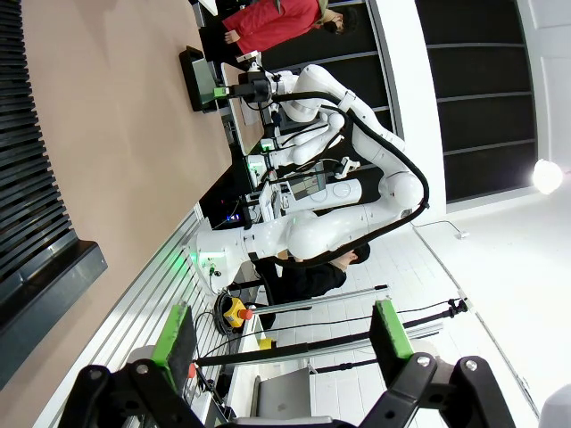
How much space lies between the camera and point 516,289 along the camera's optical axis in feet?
9.749

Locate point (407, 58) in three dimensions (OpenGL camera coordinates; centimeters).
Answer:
(171.0, 224.3, -390.8)

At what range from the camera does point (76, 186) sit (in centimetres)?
32.1

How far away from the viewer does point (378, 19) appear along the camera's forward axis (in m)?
3.740

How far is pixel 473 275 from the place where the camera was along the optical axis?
3.458 meters

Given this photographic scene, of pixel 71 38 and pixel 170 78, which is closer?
pixel 71 38

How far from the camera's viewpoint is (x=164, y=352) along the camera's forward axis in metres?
0.103

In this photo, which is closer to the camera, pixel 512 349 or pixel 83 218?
pixel 83 218

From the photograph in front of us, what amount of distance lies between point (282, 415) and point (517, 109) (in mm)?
5764

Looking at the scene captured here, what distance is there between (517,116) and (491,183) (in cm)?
129.6

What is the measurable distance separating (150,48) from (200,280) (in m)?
0.662

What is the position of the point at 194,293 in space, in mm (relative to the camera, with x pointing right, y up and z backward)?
(-261, -216, -889)

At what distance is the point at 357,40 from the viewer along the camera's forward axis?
4.076 metres

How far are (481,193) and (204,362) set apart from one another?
18.411 ft

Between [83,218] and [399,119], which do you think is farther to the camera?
[399,119]

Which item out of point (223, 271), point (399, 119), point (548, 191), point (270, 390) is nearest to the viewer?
point (223, 271)

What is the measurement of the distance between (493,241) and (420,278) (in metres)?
1.293

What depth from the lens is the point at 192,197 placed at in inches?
26.73

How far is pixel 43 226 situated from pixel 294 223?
0.783 meters

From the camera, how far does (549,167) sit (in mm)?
2235

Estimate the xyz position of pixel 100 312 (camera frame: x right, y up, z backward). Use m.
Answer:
(-0.212, -0.108, -0.319)

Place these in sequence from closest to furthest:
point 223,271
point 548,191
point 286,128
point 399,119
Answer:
point 223,271 < point 548,191 < point 399,119 < point 286,128

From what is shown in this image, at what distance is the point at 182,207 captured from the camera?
2.028 ft
